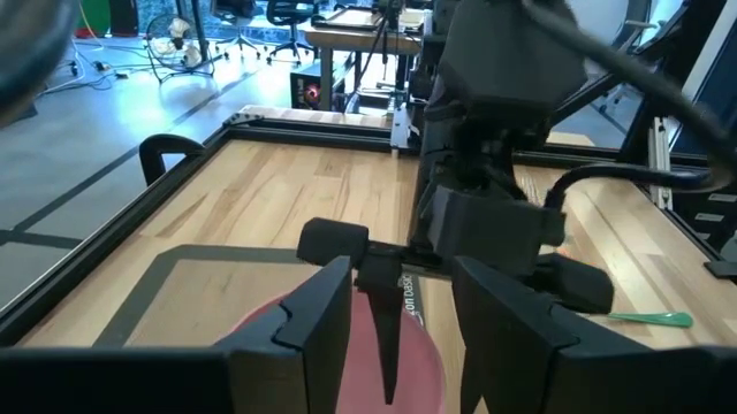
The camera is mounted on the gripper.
distance from camera to pixel [146, 59]? Roughly is fine.
Answer:
408 centimetres
Would you say pixel [266, 20] or pixel [494, 152] is farther from the camera?
Answer:
pixel [266, 20]
What's the z-distance of pixel [302, 186] from the camera? Roughly is fine.
Answer:
57 centimetres
whats closer to the camera pixel [142, 29] or pixel [27, 271]
Answer:
pixel [27, 271]
What is the depth value of pixel [289, 62]? Roughly is fine.
Answer:
449 centimetres
